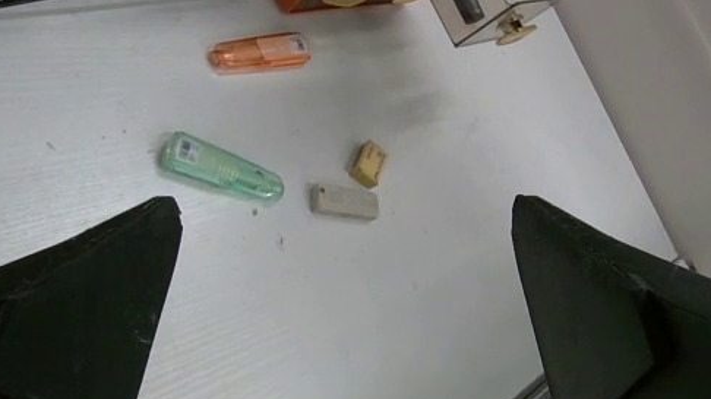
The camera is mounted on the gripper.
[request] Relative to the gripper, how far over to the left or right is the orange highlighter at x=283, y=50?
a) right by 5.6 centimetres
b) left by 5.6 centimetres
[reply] b
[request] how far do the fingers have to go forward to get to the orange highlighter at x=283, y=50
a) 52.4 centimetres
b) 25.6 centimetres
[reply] b
